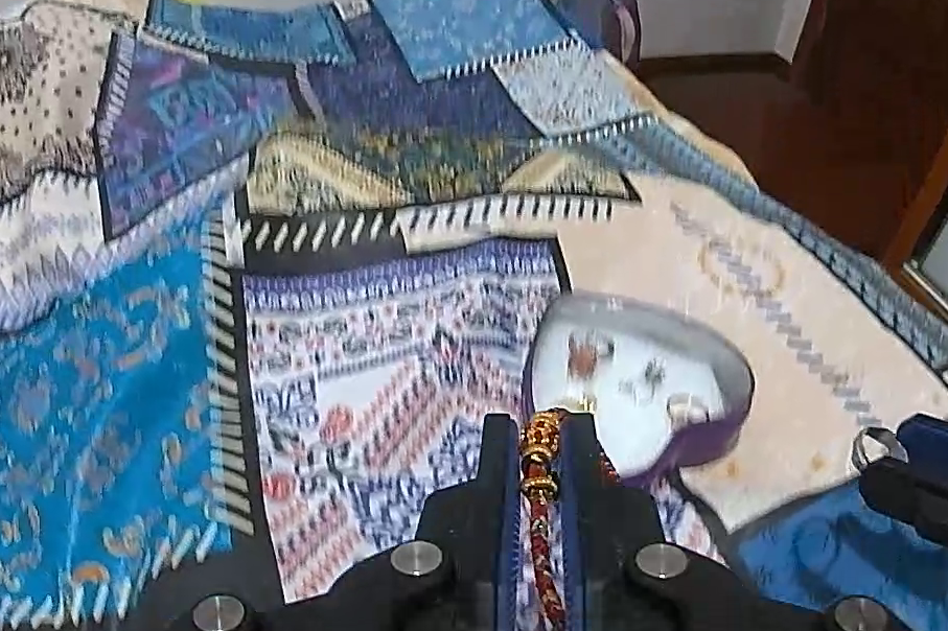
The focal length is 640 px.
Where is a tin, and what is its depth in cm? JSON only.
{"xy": [647, 379], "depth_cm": 28.1}
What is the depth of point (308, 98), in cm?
59.9
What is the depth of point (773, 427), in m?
0.28
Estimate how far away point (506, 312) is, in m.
0.32
